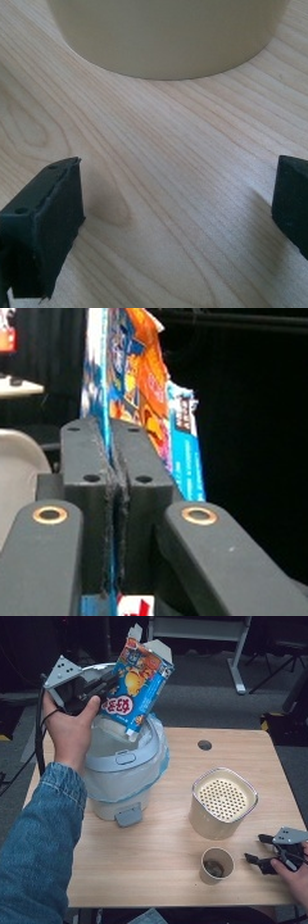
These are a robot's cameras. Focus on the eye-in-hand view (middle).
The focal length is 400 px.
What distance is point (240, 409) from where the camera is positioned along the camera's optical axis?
1371mm

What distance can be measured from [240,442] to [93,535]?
4.385 ft

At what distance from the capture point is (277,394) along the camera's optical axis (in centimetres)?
127.5

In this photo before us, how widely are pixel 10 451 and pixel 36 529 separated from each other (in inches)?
3.56

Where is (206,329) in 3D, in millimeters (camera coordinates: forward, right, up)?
(1412, 168, 445)

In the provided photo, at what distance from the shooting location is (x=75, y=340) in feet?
8.524

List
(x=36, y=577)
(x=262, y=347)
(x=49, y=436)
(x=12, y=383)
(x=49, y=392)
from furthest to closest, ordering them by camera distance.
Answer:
(x=49, y=392) > (x=49, y=436) > (x=12, y=383) > (x=262, y=347) > (x=36, y=577)

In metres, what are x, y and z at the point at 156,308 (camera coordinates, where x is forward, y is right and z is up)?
(1.430, 0.004, 0.532)

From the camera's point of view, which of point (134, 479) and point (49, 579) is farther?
point (134, 479)

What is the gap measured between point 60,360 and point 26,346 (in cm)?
28.7

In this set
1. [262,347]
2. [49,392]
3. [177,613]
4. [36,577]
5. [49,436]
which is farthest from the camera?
[49,392]

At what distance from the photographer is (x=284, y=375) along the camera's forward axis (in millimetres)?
1247

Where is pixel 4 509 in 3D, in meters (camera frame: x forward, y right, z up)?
(0.158, -0.061, -0.020)

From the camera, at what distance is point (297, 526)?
1.287 metres

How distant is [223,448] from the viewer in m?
1.441

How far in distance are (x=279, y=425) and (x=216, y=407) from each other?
236 mm

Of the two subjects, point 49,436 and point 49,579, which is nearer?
point 49,579

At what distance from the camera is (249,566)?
0.067 m

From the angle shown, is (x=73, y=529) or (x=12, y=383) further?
(x=12, y=383)

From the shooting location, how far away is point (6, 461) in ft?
0.496

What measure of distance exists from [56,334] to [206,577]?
2613 mm

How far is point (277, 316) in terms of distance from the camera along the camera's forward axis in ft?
4.008

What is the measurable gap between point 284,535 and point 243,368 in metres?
0.529
